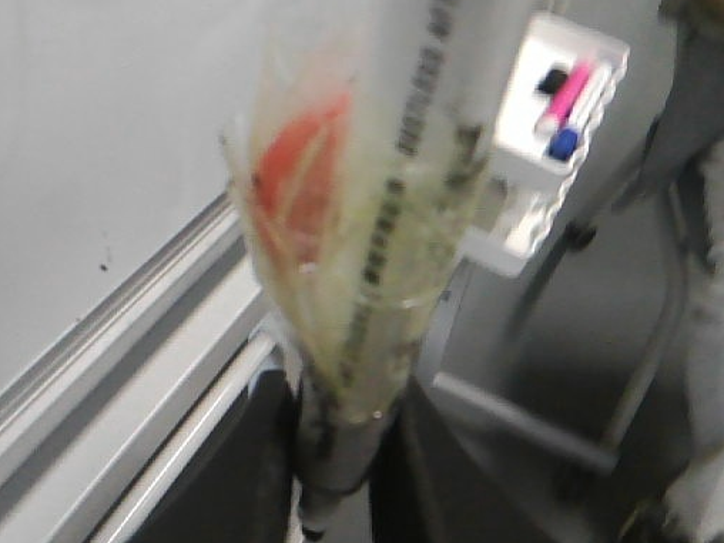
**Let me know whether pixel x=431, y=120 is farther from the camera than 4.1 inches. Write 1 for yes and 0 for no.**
0

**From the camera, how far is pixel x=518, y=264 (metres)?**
Roughly 0.516 metres from the viewpoint.

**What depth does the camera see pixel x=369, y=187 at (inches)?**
Approximately 2.9 inches.

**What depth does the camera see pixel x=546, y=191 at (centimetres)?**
The camera is 46.9 centimetres from pixel x=546, y=191.

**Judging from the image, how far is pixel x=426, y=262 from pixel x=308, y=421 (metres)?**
Around 0.029 metres, point to point.

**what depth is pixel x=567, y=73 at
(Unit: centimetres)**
Approximately 55.3 centimetres.

